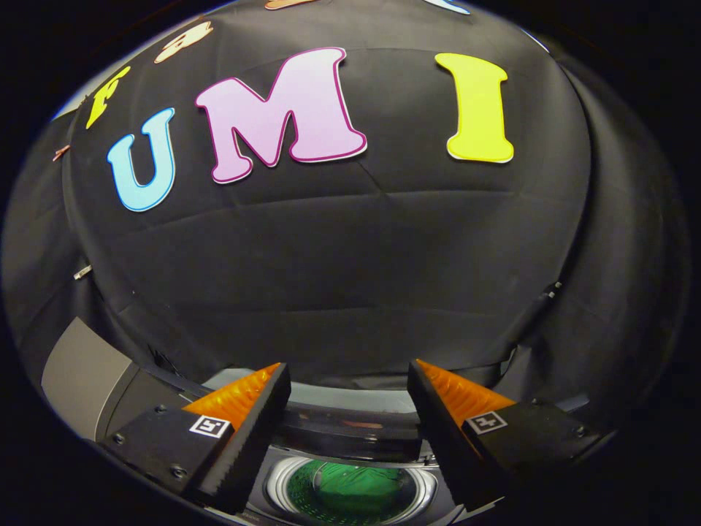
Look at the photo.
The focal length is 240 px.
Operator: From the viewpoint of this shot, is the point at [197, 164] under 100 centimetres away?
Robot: yes
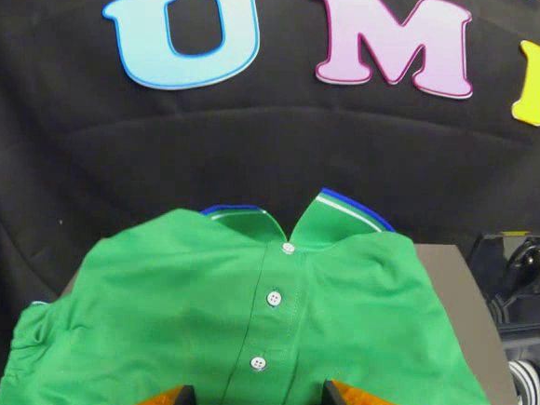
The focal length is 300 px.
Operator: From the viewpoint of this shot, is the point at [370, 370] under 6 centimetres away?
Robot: no
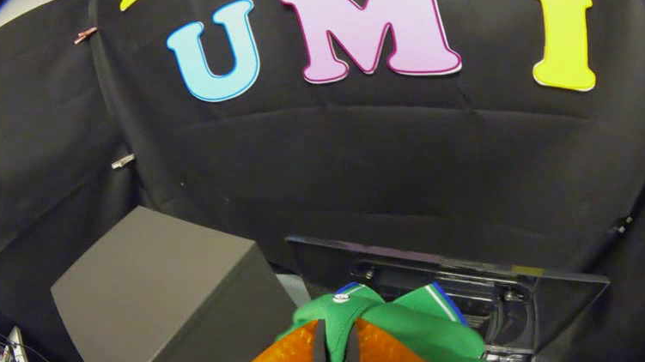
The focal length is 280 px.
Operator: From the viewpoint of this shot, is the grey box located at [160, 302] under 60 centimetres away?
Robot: yes
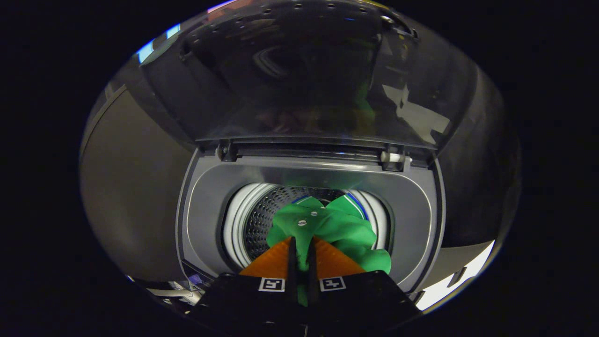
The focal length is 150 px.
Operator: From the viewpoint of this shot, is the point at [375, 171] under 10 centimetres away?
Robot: no
